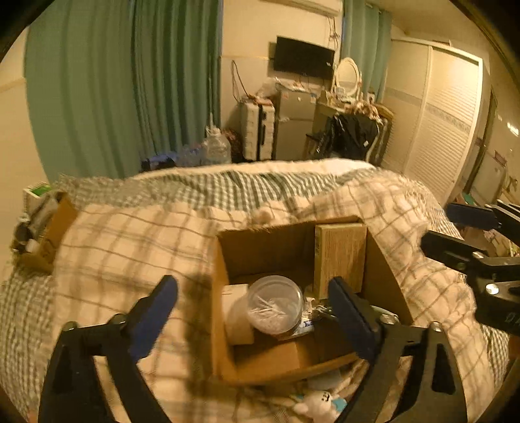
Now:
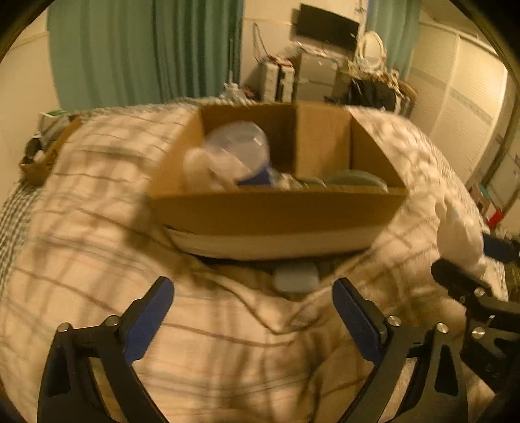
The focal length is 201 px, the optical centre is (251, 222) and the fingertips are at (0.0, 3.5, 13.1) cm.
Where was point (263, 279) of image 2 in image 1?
[300, 388]
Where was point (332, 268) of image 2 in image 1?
[351, 367]
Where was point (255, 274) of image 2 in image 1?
[293, 385]
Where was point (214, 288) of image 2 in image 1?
[269, 405]
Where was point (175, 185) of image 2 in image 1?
[223, 345]
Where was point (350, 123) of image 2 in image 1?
[366, 238]
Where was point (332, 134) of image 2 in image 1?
[350, 255]
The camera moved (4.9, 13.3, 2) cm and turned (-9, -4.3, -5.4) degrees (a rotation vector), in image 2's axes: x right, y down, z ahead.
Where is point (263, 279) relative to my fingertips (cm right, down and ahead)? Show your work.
In image 1: (300, 388)
Lens distortion: too large to triangulate
Depth by eye ≈ 19.5 cm
Right of the camera ≈ 1.1 cm
Down from the camera ≈ 5.7 cm
Offset = (right, down, depth) - fingertips = (1.1, 5.7, 19.5) - (0.0, 3.5, 13.1) = (1.1, 2.2, 6.4) cm
Between the fingers? no
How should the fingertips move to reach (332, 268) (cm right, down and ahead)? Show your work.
In image 1: (351, 367)
Lens distortion: too large to triangulate
Depth by eye ≈ 20.2 cm
Right of the camera ≈ 8.8 cm
Down from the camera ≈ 5.1 cm
Offset = (right, down, depth) - fingertips = (8.8, 5.1, 20.2) - (0.0, 3.5, 13.1) = (8.8, 1.6, 7.1) cm
Between the fingers? no
